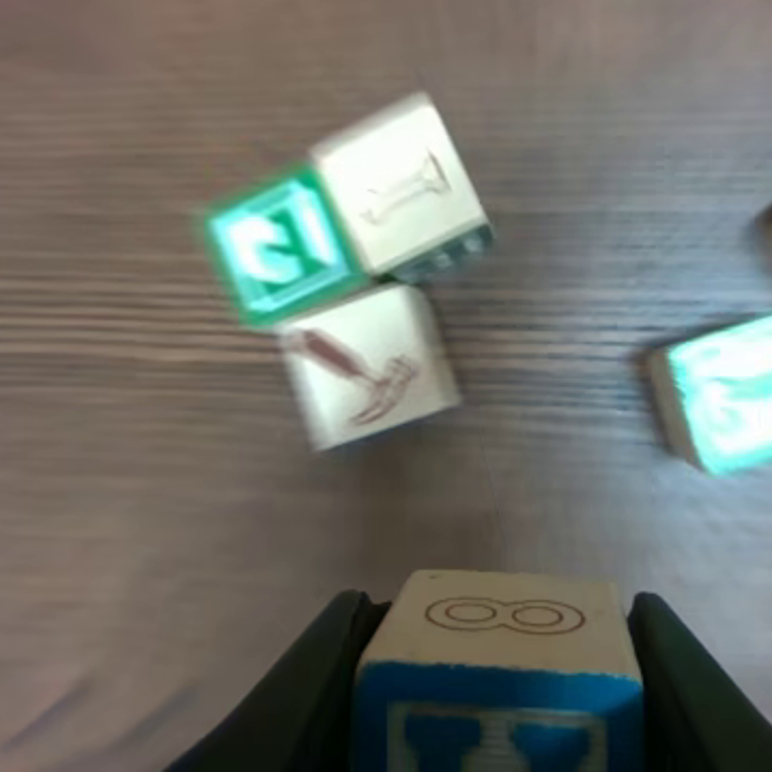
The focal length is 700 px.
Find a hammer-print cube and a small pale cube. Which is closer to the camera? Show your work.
Hammer-print cube: pixel (362, 349), depth ~ 16.1 cm
Small pale cube: pixel (495, 676), depth ~ 7.1 cm
Compare the depths: 7.1 < 16.1
Answer: small pale cube
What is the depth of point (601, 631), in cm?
8.0
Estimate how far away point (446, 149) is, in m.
0.157
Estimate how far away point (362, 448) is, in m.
0.192
